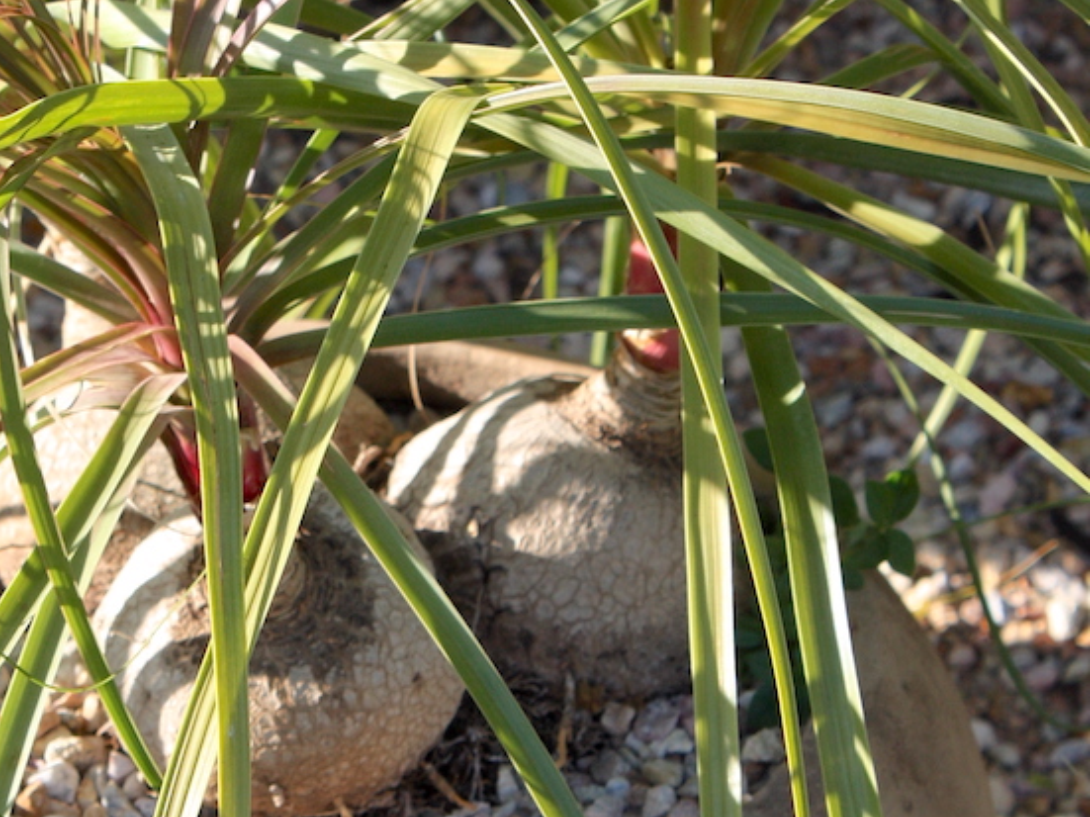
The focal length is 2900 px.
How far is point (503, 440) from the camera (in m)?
1.086
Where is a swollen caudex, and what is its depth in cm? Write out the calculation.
Pixel: (301, 665)
Edges: (111, 590), (444, 728)
Apparent span = sqrt((444 - 111)**2 + (728 - 590)**2) = 360 px
Actual span ~ 12.7 cm
Distance from the camera = focal length * actual span / apparent span = 2900 * 12.7 / 360 = 102.3 cm
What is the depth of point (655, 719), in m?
1.081
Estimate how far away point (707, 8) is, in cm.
101.6
